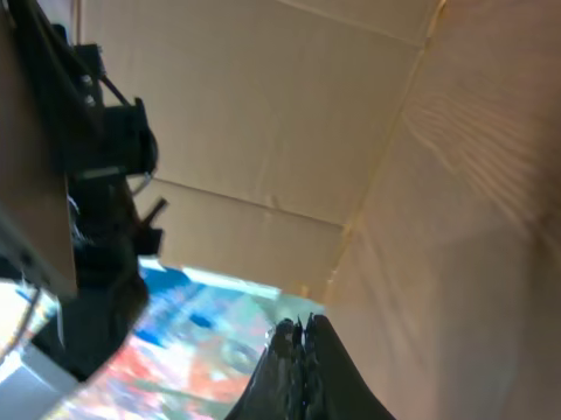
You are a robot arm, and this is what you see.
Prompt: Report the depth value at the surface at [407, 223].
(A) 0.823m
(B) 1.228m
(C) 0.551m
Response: (C)

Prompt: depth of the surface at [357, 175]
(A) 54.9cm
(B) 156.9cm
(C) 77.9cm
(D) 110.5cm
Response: (C)

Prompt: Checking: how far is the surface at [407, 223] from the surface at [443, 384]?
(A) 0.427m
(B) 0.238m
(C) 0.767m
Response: (B)

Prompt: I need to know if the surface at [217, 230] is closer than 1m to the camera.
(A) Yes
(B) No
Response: (A)

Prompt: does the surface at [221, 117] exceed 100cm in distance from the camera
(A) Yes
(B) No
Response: (B)

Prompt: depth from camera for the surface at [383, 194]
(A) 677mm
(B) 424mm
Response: (A)

